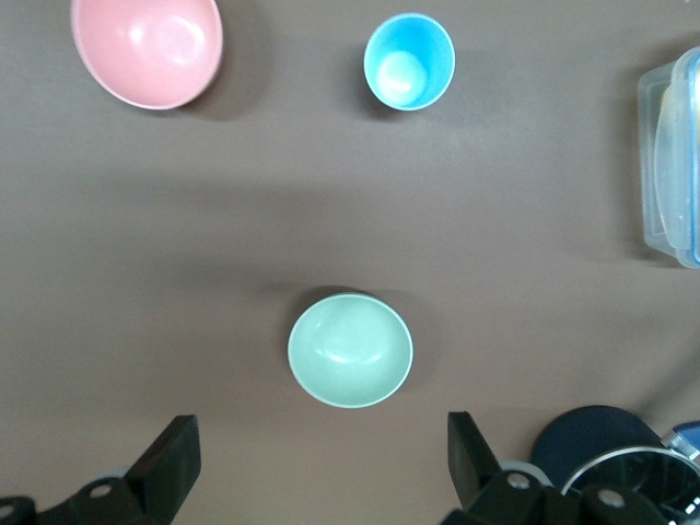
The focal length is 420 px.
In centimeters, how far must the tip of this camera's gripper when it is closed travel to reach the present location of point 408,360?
32.2

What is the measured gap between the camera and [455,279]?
19.22 inches

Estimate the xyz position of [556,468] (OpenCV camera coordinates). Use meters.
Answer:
(0.234, 0.235, 0.482)

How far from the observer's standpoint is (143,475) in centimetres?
11.3

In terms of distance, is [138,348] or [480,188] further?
[138,348]

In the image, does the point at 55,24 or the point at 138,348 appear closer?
the point at 55,24

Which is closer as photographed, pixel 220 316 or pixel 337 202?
pixel 337 202

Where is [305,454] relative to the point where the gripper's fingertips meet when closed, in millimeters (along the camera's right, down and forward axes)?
(-51, 191, 392)

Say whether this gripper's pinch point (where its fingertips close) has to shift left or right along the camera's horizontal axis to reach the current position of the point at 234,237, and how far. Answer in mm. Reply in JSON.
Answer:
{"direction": "left", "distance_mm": 124}

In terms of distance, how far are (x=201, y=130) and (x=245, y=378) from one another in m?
0.299

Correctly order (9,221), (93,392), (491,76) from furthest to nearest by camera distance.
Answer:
(93,392) → (9,221) → (491,76)

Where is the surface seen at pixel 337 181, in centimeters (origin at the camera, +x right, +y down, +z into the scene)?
(-1.7, -9.1, 46.4)

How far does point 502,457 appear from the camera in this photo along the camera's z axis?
547 millimetres

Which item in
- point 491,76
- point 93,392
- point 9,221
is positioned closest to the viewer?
point 491,76

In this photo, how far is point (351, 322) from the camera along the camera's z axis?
496mm

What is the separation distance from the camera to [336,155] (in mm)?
457

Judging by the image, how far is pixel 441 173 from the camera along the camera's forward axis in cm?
45.8

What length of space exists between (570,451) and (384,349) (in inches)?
9.44

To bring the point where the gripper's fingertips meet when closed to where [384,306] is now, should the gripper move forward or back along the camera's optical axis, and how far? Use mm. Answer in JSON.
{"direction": "forward", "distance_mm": 304}

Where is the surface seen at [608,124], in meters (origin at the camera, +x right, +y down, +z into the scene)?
(0.268, -0.147, 0.438)

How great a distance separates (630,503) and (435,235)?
0.394 metres

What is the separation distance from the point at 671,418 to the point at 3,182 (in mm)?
844

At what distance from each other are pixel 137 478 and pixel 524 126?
1.491ft

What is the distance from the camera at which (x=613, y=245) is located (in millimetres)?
471

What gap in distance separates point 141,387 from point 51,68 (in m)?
0.380

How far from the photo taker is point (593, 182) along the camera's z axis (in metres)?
0.454

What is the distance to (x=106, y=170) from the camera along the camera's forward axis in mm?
468
